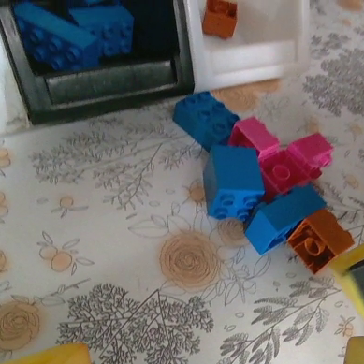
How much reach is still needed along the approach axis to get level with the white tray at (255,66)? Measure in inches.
10.2 inches
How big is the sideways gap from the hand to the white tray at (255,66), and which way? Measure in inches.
1.3 inches to the right
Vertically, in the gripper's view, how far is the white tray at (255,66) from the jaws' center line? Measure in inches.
2.3 inches up
